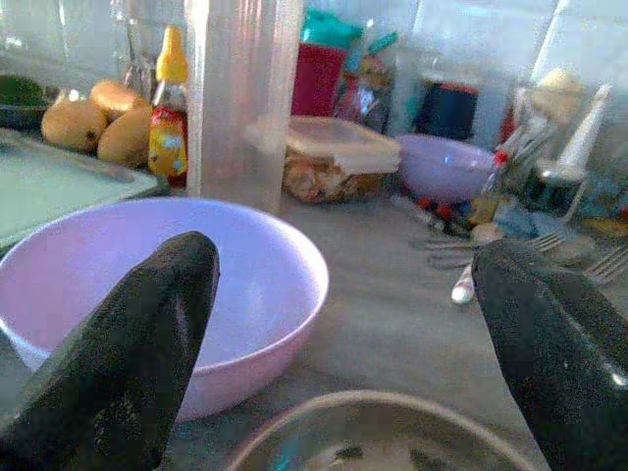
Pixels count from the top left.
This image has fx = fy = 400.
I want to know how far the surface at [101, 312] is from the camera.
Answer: roughly 6.3 centimetres
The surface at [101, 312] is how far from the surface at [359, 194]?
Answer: roughly 40.5 centimetres
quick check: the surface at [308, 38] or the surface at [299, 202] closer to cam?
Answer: the surface at [299, 202]
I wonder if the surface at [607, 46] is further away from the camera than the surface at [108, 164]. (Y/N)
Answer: Y
